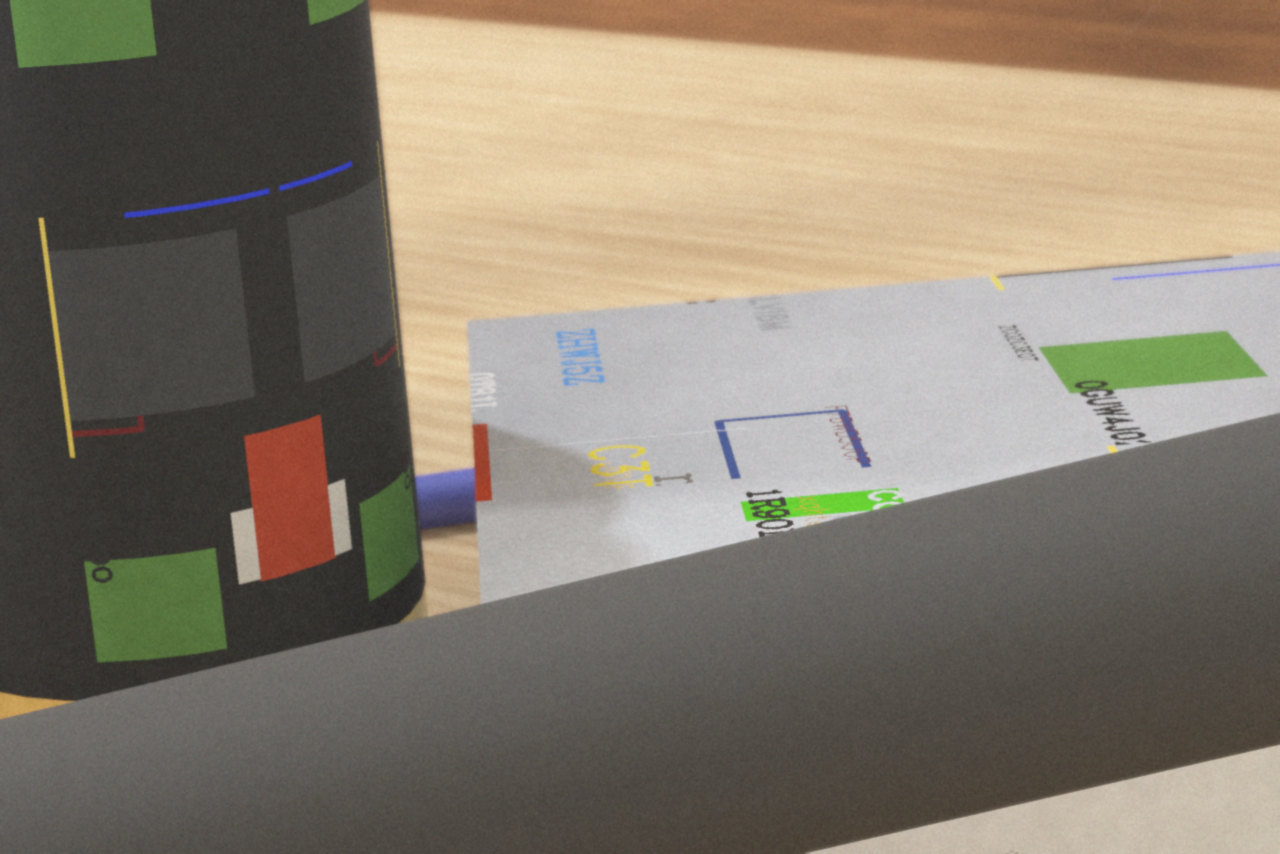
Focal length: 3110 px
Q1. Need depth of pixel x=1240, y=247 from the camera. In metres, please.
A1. Approx. 0.519 metres

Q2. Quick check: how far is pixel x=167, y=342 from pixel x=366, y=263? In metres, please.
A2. Approx. 0.025 metres

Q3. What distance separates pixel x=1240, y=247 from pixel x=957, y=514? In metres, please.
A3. Approx. 0.324 metres

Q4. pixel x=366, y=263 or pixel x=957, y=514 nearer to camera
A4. Pixel x=957, y=514

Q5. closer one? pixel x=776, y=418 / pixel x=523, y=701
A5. Pixel x=523, y=701

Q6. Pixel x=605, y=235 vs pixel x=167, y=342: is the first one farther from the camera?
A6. Yes

